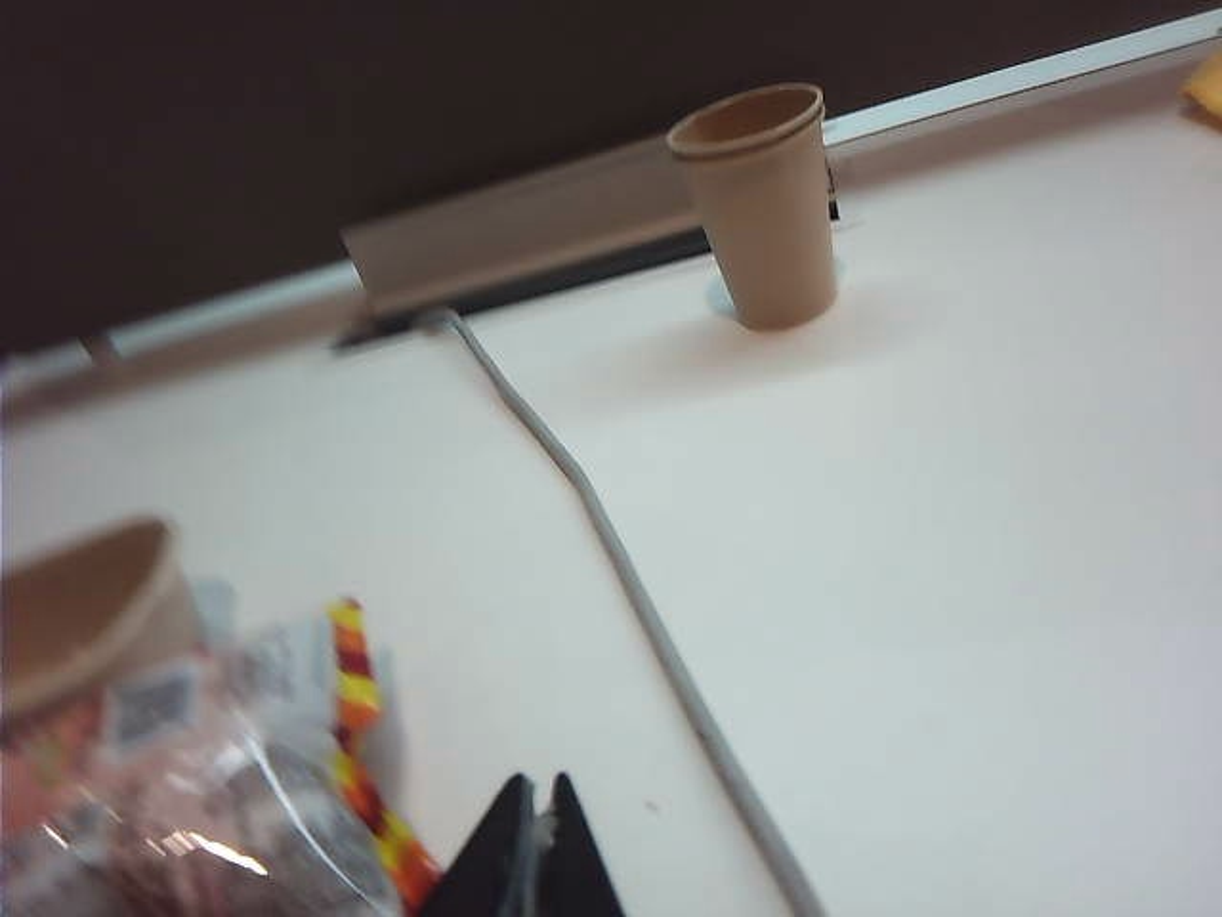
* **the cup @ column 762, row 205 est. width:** 6.1 centimetres
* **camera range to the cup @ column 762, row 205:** 40.1 centimetres
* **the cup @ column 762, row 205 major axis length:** 11.5 centimetres
